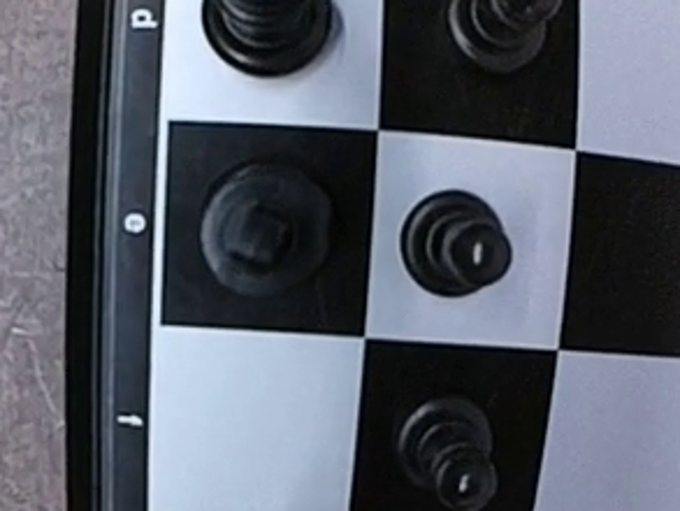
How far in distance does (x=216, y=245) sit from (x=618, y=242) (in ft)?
0.208

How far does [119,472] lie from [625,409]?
0.276 feet

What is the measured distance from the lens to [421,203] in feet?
0.383

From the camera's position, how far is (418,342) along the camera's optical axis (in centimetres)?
12.1

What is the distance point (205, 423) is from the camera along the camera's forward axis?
0.120 m

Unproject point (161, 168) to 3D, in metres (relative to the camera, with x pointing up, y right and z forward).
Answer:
(0.013, -0.027, 0.116)

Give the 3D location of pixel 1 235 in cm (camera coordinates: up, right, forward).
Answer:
(0.4, -6.0, 13.1)

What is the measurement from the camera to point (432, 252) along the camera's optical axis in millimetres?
112

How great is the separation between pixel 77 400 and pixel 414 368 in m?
0.054

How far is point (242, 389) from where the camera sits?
0.393 ft

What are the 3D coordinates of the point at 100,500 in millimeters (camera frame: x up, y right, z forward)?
(-40, -39, 120)

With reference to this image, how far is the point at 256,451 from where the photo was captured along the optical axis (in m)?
0.121

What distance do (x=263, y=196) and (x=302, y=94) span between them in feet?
0.059

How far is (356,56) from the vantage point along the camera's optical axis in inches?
4.60

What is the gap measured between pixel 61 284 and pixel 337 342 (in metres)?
0.051

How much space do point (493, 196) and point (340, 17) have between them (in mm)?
35

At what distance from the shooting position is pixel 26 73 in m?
0.129

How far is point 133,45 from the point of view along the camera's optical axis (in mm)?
114
